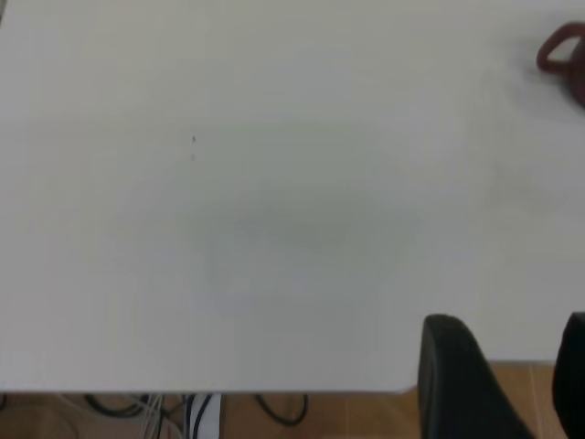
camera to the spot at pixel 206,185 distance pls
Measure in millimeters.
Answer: Around 507 millimeters
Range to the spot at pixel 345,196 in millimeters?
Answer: Around 502 millimeters
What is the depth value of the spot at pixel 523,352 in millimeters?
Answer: Around 448 millimeters
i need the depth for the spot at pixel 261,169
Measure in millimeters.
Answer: Around 513 millimeters
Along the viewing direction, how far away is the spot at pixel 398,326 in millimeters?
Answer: Around 456 millimeters
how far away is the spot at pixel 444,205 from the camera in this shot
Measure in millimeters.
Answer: Around 498 millimeters
